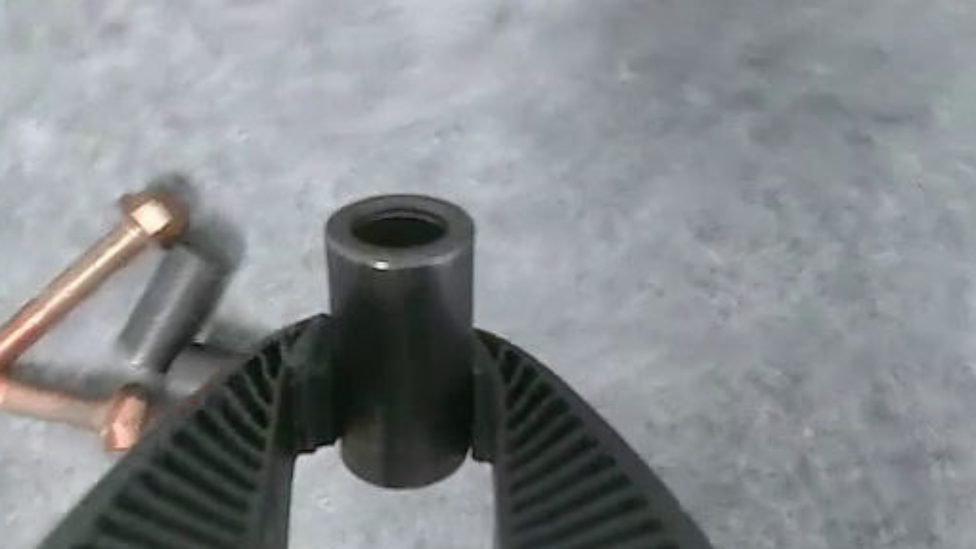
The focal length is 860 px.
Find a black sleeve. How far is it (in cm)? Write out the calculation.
Location: (400, 276)
Edges: (339, 342), (471, 342)
Size in the image = 471 − 339 = 132 px
Actual size ≈ 1.8 cm
Depth = focal length × actual size / size in the image = 860 × 1.8 / 132 = 11.7 cm
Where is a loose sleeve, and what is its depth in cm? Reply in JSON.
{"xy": [167, 303], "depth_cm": 23.7}
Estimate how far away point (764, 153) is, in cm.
23.3
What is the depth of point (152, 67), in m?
0.26
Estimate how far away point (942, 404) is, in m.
0.22
